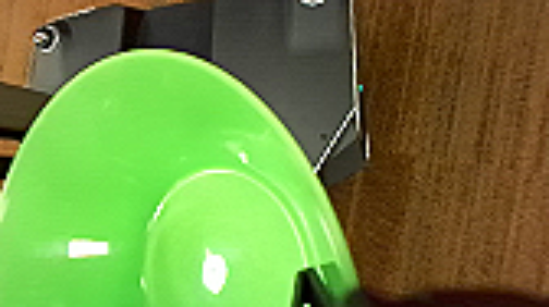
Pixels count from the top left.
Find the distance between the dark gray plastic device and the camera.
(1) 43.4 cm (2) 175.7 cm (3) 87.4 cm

1

